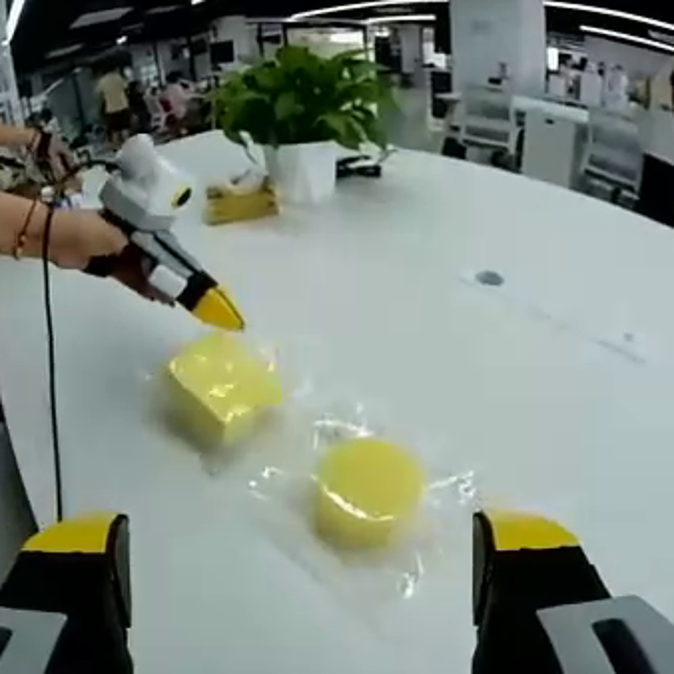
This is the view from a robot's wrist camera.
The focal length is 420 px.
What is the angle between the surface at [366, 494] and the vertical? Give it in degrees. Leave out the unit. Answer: 87
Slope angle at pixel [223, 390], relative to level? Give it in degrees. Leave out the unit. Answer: 2
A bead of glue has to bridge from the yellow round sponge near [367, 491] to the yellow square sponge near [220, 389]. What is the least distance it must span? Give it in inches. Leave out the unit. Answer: 2.9
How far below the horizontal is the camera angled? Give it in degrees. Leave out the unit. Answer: 37
